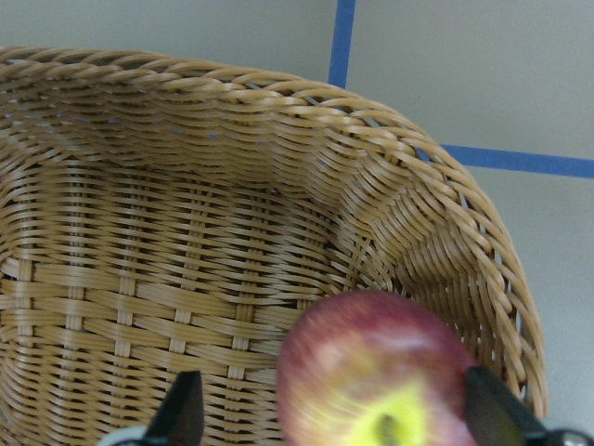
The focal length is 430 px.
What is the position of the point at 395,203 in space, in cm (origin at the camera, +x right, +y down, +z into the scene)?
(4.4, -0.9, 19.6)

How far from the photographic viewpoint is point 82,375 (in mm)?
239

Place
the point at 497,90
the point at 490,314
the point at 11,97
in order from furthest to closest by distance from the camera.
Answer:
1. the point at 497,90
2. the point at 11,97
3. the point at 490,314

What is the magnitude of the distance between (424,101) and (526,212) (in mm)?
80

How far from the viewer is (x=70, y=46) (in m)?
0.253

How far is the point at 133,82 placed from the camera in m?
0.182

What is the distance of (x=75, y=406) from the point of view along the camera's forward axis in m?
0.240

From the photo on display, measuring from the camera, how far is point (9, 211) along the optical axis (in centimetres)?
24.2

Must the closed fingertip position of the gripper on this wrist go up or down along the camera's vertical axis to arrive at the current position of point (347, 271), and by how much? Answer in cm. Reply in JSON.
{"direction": "up", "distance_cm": 3.2}

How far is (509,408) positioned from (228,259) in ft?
0.492

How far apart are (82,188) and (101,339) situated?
8.4 centimetres

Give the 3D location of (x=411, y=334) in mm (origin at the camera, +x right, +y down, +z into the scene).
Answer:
(44, 44, 169)

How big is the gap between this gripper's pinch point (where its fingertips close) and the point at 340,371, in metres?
0.007

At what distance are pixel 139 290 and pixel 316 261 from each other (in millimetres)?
97

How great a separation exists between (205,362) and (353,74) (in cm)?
17.5

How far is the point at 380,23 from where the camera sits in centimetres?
23.4

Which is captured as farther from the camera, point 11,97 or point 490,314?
point 11,97

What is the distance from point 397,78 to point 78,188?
0.185 m

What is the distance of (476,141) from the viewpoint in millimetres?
231

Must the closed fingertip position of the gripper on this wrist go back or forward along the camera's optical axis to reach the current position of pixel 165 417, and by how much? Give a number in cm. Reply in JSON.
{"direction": "back", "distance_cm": 4.4}

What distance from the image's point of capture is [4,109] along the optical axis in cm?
20.6

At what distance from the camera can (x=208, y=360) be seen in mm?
230

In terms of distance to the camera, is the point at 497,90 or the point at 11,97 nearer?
the point at 11,97

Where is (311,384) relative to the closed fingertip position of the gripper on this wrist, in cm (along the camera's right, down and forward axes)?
(-0.7, 0.6, 0.9)

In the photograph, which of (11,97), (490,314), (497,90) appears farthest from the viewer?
(497,90)

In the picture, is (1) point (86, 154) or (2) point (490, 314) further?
(1) point (86, 154)

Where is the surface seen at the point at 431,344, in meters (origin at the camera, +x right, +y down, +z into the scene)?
(0.051, 0.047, 0.168)
